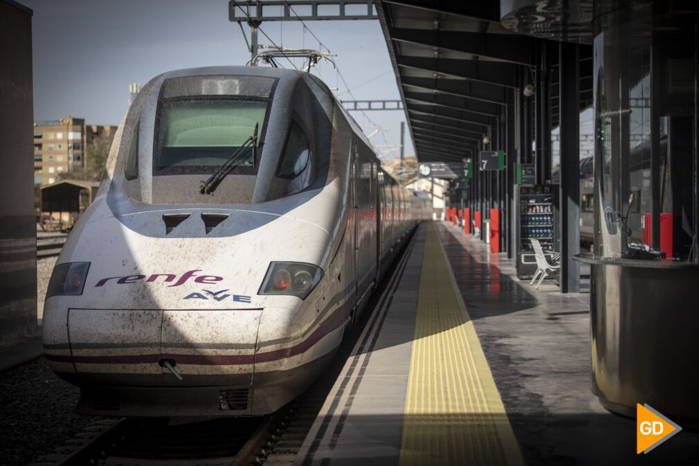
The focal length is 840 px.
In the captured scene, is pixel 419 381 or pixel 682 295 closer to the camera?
pixel 682 295

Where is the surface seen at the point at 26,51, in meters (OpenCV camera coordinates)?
(-4.72, -2.65, 12.24)

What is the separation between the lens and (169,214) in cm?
696

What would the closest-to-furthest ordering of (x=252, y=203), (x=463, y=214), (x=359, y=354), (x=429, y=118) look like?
(x=252, y=203) < (x=359, y=354) < (x=429, y=118) < (x=463, y=214)

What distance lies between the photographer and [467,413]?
6.29 meters

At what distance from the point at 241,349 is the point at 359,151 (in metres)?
4.82

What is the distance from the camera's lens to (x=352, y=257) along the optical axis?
29.1 feet

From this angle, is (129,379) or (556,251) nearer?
(129,379)

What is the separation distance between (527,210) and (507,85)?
197 inches

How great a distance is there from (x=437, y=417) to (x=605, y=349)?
1360mm

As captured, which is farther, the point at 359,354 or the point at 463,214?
the point at 463,214

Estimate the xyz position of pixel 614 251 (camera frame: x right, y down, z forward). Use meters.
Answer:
(1.99, 0.14, 6.30)

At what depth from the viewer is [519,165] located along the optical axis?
1972 centimetres

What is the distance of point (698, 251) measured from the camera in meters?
5.70

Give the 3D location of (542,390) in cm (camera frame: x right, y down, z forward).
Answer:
(165, 134, 713)

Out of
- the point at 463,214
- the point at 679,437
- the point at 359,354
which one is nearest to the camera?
the point at 679,437

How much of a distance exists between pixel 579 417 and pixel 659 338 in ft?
2.83

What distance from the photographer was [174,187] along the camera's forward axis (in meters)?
7.48

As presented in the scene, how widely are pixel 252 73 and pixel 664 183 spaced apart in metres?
4.02

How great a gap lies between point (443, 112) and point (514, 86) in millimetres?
10246

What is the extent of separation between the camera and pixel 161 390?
20.1 feet

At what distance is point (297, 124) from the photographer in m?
7.98

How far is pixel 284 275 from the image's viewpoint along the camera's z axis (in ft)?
21.1
